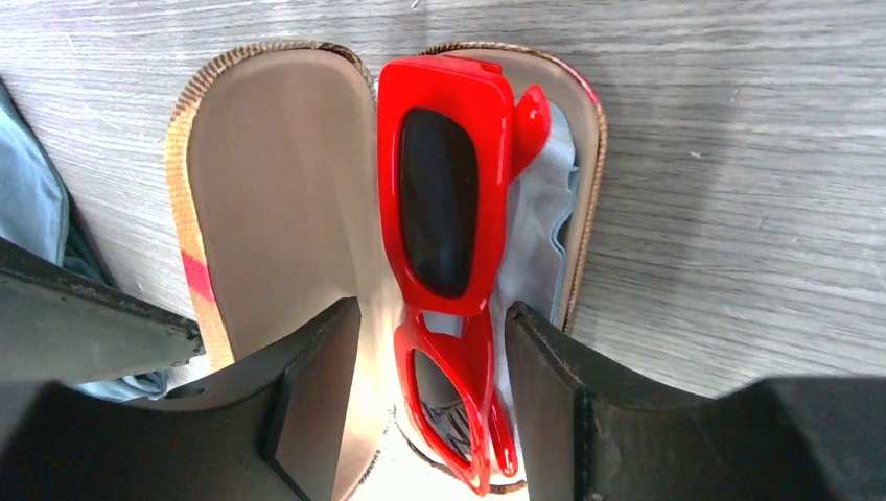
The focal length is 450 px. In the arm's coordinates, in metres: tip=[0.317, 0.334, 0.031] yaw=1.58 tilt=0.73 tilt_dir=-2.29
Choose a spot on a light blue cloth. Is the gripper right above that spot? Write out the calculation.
Light blue cloth: at (38, 229)
Going straight down, the gripper lands at: (428, 310)
Offset right in the picture ≈ -0.342 m
Offset up in the picture ≈ -0.037 m (measured in the arm's xy plane; from this camera angle, the point appears above the landing spot)
Picture right, in the arm's axes = (cos(yaw), sin(yaw)) = (cos(1.58), sin(1.58)) = (-0.009, 1.000)
Picture up, in the arm's axes = (-sin(yaw), cos(yaw)) = (-1.000, -0.009)
Move = offset right · picture right + offset up · picture up = -0.342 · (-0.009, 1.000) + (-0.037) · (-1.000, -0.009) = (0.040, -0.342) m
Goal = tip + move = (0.317, 0.334) + (0.040, -0.342) = (0.357, -0.008) m
Length of the move = √(0.040² + (-0.342)²) = 0.344 m
Lined up (within 0.02 m)? 0.344 ≥ 0.02, so no
